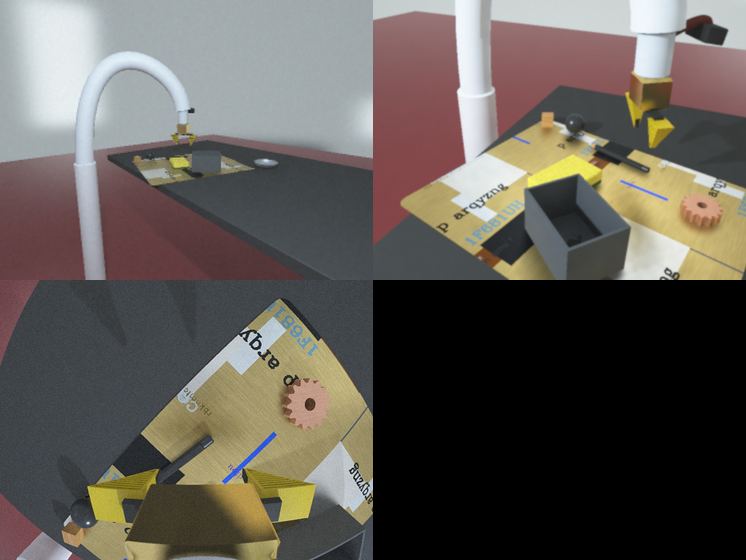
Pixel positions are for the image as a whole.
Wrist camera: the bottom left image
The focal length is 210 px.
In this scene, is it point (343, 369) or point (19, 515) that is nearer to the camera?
point (343, 369)

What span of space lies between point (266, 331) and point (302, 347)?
0.047 m

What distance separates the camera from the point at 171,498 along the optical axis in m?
0.085

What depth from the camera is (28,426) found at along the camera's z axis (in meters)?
0.241

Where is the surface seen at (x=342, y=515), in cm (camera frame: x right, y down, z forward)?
(20.7, 13.0, 20.5)

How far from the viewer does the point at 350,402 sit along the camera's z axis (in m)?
0.209

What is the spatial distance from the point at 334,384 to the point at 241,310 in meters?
0.142

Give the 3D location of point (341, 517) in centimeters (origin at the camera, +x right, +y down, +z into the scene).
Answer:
(20.4, 13.1, 20.5)

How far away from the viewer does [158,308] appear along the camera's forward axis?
0.209 meters

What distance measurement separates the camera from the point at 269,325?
203 millimetres

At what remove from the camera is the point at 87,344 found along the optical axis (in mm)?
220

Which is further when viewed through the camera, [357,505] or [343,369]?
[357,505]

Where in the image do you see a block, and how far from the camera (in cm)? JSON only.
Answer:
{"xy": [72, 534], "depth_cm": 23.5}

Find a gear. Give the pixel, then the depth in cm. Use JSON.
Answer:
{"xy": [298, 404], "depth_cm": 19.9}

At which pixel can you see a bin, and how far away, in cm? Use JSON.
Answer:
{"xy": [323, 538], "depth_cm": 19.0}

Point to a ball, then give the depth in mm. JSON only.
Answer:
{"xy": [83, 513], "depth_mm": 214}

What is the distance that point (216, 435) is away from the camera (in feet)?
0.739

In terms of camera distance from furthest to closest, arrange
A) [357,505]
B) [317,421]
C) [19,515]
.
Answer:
[19,515], [357,505], [317,421]

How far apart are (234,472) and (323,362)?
0.169 metres

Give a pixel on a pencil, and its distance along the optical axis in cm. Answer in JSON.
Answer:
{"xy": [187, 456], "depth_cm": 22.0}

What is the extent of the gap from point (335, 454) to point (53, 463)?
376 mm

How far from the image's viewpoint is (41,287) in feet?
0.690
